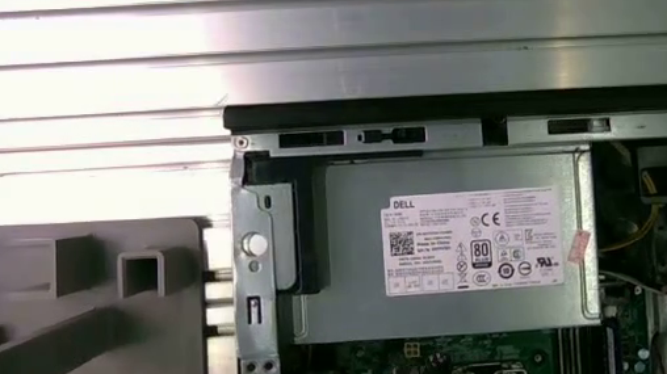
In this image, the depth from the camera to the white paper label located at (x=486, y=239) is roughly nine inches.
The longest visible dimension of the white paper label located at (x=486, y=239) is three inches.
